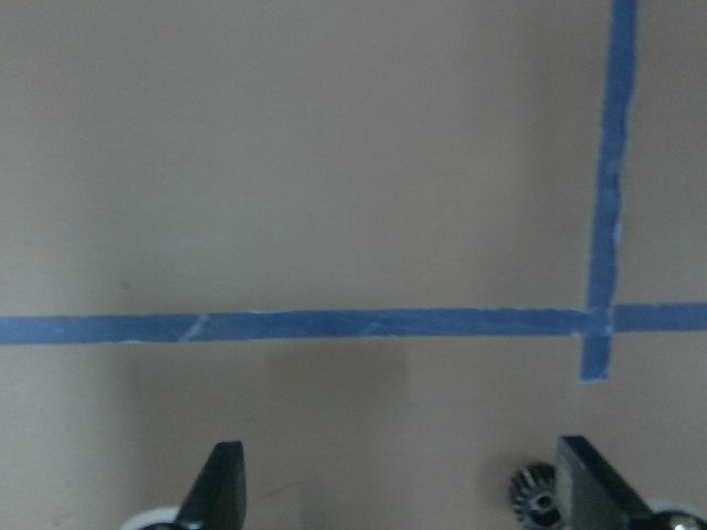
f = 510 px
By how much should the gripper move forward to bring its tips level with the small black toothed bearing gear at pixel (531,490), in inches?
0.2 inches
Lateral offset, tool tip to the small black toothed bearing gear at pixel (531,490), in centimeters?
right: 4.5 centimeters
